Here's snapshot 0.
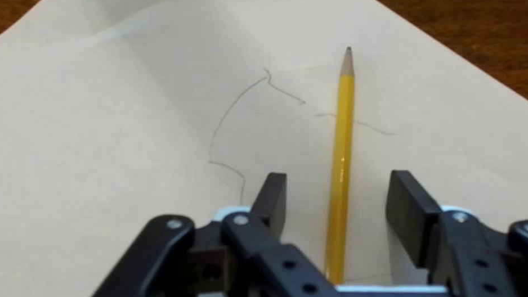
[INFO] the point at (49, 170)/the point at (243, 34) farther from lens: point at (243, 34)
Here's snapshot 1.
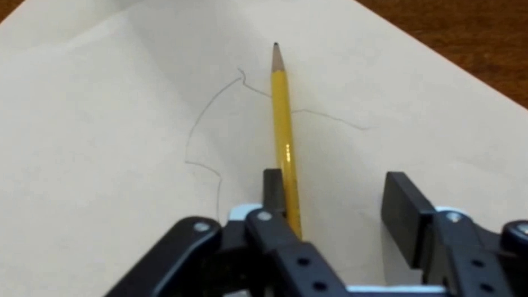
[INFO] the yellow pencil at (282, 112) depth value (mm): 189
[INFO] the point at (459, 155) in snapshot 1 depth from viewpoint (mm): 190
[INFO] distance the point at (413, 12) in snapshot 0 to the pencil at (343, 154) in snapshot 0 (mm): 95
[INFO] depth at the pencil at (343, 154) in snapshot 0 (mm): 180
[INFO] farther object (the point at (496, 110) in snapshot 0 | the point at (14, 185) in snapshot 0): point at (496, 110) in snapshot 0
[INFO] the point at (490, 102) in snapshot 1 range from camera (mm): 202
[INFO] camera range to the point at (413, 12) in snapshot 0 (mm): 219
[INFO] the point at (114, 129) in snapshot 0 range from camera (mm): 181
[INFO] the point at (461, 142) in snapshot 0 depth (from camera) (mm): 190
